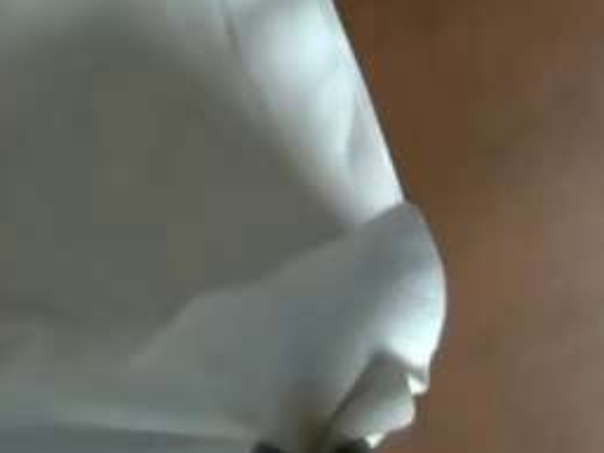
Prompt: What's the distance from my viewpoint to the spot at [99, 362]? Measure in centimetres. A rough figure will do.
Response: About 21 cm.

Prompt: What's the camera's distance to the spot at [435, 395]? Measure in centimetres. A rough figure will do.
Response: About 23 cm.

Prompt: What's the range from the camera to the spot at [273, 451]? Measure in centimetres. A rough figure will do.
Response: About 9 cm.

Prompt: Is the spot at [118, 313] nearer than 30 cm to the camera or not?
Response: Yes.

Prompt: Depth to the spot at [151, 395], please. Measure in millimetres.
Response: About 204 mm.

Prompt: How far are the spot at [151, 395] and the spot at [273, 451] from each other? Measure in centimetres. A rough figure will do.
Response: About 13 cm.

